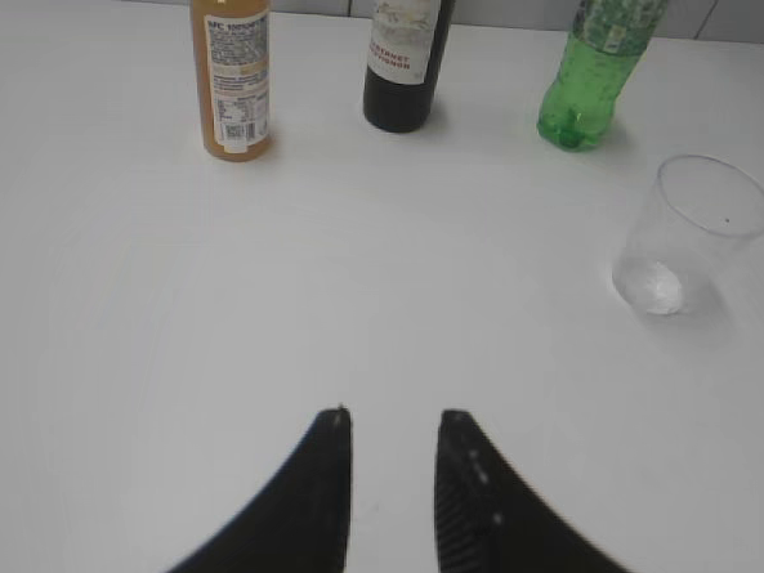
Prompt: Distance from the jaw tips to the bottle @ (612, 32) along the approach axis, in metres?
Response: approx. 0.409 metres

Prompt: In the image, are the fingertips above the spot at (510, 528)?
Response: yes

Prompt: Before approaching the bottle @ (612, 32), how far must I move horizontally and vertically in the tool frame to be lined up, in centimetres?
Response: 16.8 centimetres to the right, then 7.9 centimetres up

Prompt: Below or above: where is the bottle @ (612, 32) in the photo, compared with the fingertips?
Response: above

